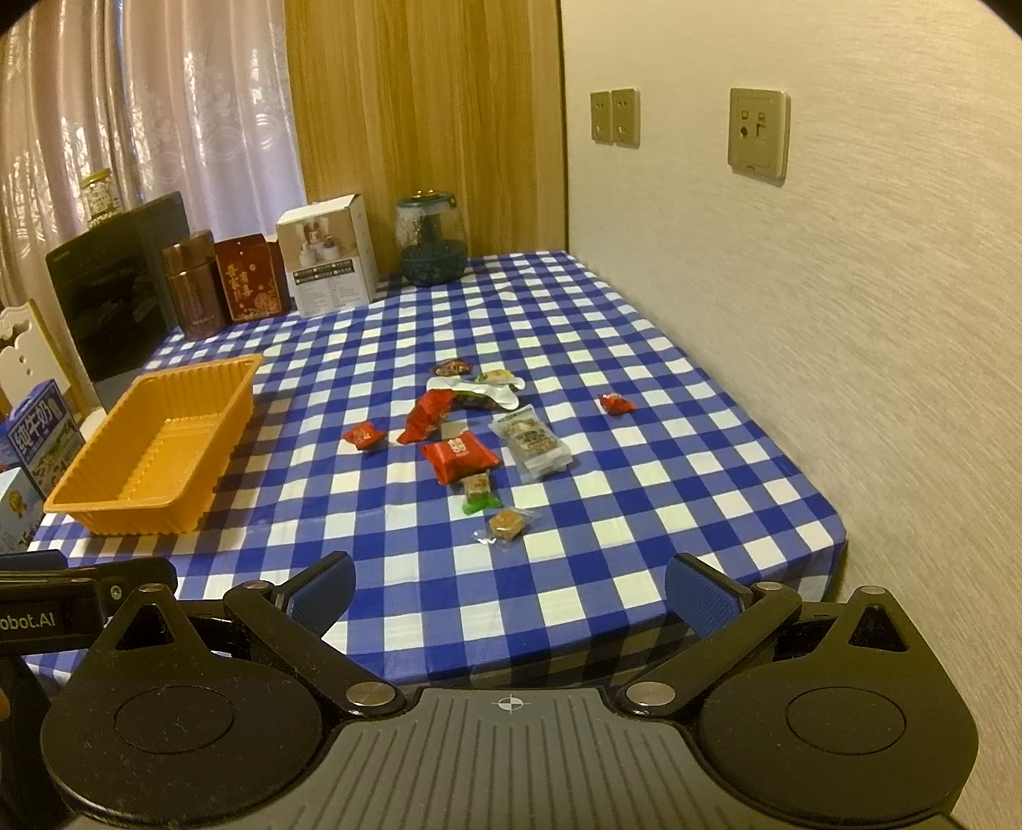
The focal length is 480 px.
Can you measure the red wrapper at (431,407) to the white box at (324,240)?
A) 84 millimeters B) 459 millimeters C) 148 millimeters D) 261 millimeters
B) 459 millimeters

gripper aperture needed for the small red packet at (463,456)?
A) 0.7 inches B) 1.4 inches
B) 1.4 inches

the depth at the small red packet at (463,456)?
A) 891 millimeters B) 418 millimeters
B) 418 millimeters

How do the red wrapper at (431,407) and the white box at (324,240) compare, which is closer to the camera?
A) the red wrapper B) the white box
A) the red wrapper

